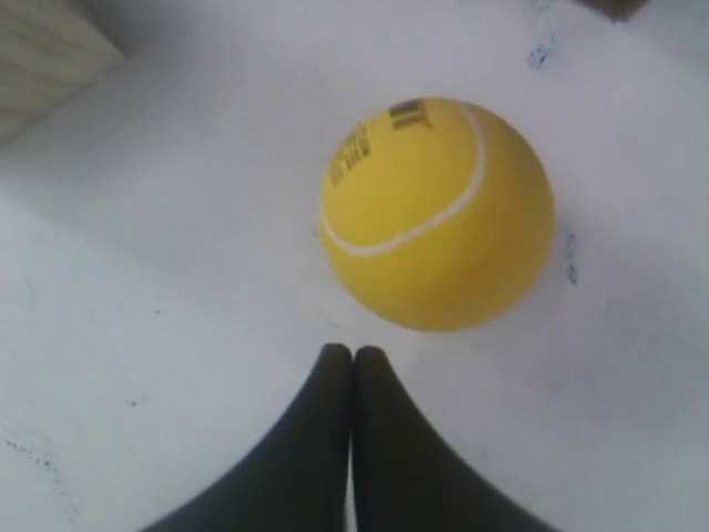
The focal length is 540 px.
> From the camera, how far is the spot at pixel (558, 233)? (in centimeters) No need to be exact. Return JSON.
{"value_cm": 17}
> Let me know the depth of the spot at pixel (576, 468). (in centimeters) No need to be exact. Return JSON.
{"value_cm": 17}
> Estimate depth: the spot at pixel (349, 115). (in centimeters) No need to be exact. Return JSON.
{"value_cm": 17}
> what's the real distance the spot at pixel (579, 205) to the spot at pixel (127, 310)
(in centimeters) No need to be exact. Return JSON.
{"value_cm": 14}
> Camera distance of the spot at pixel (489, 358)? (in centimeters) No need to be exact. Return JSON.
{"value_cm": 17}
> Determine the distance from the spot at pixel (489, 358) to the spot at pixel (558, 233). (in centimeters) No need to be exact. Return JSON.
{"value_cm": 4}
